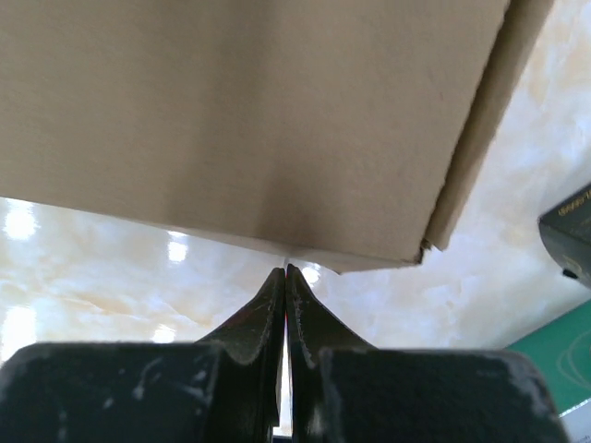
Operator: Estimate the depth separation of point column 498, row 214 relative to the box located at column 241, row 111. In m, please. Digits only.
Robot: 0.086
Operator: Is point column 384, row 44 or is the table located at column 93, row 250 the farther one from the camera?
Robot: table located at column 93, row 250
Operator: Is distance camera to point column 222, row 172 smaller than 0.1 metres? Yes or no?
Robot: yes
